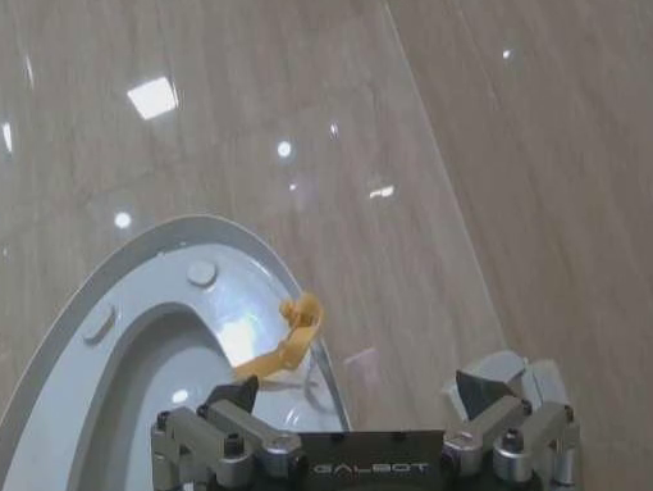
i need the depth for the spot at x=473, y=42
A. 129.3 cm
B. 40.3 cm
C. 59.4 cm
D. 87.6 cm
C. 59.4 cm
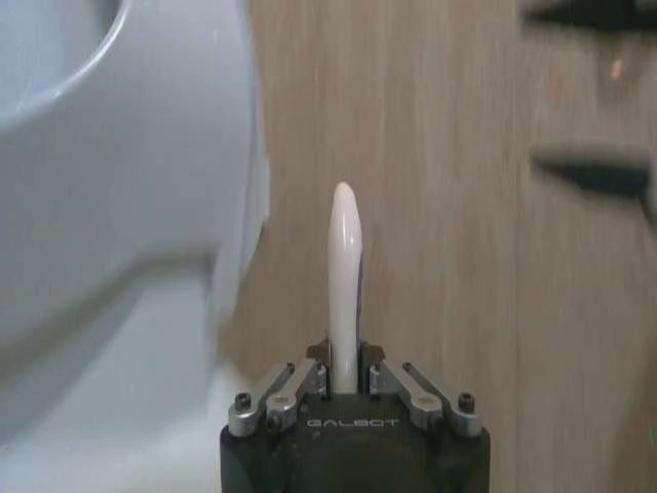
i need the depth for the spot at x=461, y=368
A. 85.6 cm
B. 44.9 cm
B. 44.9 cm
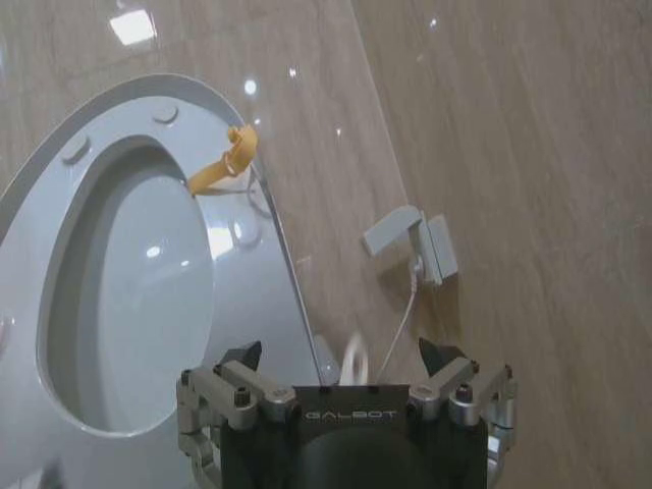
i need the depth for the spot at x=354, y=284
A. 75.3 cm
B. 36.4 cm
A. 75.3 cm
